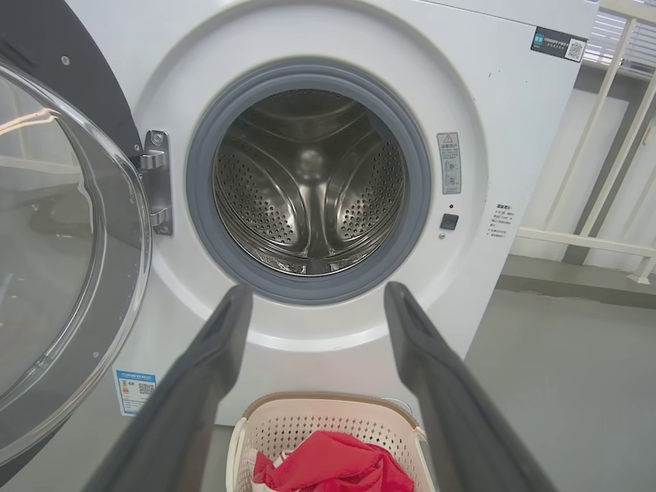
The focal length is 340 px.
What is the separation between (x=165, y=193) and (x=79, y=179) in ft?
0.518

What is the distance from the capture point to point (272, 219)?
894 mm

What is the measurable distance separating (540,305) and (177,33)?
1.549 metres

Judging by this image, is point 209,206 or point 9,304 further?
point 209,206

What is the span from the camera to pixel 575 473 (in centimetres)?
67.1

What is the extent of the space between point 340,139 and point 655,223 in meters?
1.605

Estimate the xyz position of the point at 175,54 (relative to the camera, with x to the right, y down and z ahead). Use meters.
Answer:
(-0.181, -0.230, 0.400)

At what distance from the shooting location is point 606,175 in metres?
1.492

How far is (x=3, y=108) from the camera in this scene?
233 mm

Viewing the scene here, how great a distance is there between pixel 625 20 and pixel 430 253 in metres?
1.411

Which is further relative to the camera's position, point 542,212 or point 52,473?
point 542,212

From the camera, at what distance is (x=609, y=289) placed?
147.2 cm

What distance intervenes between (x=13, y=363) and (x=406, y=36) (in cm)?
53.9

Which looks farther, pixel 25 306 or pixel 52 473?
pixel 52 473

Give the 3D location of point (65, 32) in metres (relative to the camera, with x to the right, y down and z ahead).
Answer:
(-0.230, -0.188, 0.283)

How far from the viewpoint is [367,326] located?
1.866ft

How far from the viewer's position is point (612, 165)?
4.797 feet

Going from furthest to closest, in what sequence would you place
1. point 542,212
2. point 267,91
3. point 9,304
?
point 542,212 → point 267,91 → point 9,304

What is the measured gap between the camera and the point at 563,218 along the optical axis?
62.65 inches

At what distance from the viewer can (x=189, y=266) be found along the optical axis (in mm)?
519

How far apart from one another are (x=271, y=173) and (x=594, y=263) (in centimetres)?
170.1

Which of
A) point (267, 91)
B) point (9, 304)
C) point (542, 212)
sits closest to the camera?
point (9, 304)

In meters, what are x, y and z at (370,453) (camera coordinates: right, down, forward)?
(0.072, 0.350, 0.539)
